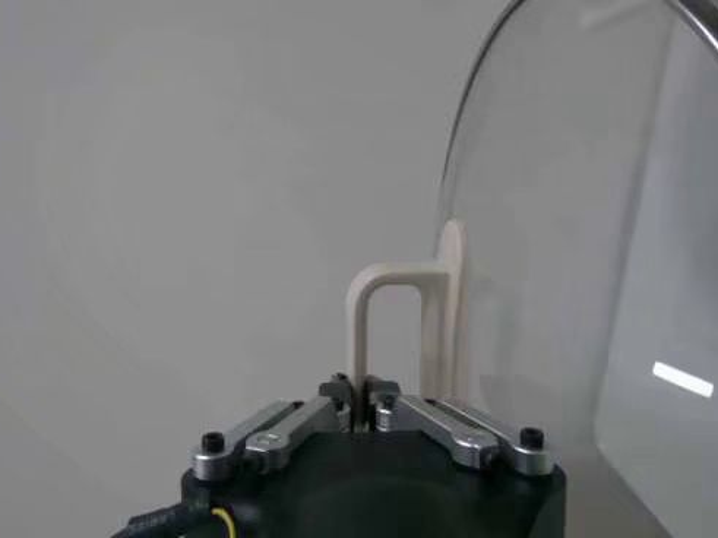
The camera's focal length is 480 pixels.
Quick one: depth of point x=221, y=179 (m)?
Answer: about 0.554 m
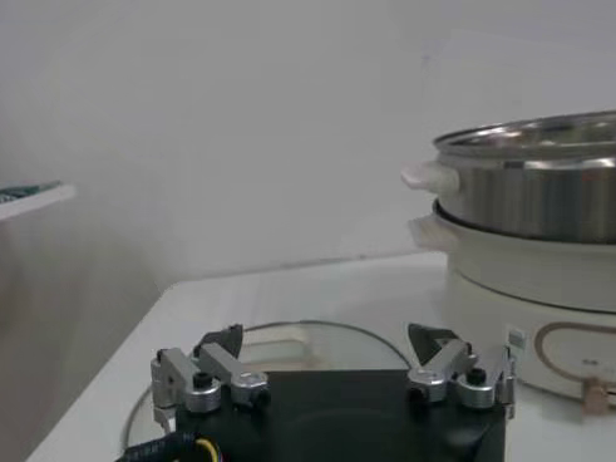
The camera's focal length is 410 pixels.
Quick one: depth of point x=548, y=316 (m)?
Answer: about 0.331 m
